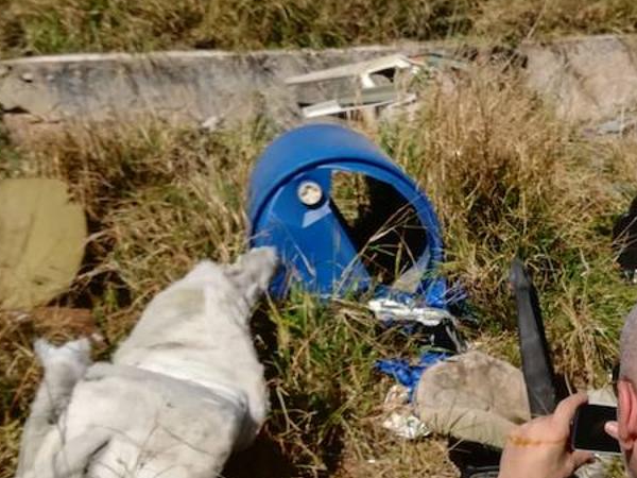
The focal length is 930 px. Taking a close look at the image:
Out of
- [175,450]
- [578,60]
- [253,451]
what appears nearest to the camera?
[175,450]

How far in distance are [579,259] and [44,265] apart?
7.04 feet

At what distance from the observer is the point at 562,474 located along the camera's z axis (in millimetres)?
1980

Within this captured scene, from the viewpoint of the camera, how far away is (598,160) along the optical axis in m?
4.56

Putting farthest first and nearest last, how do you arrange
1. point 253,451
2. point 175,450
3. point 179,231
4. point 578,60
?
point 578,60
point 179,231
point 253,451
point 175,450

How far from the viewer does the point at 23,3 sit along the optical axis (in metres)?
5.86

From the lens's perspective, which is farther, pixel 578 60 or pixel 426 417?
pixel 578 60

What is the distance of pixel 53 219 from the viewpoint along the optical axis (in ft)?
12.9

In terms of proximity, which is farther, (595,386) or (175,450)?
(595,386)

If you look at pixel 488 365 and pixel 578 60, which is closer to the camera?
pixel 488 365

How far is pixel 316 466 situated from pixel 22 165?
96.5 inches

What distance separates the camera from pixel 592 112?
564 cm

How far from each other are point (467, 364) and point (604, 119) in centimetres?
286

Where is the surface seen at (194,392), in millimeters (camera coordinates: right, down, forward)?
(-338, 426, 2610)

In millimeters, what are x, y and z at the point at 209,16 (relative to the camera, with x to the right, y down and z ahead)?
(-653, -1360, 5888)

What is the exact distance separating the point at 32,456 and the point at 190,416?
1.37 feet

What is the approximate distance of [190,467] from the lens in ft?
8.19

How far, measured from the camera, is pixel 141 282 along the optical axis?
3778 mm

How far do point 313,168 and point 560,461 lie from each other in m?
1.80

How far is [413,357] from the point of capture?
352 centimetres

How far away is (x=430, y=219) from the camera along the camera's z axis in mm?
3643

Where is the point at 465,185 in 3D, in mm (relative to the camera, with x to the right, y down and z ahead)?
(631, -230, 3942)

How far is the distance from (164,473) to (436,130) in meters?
2.19
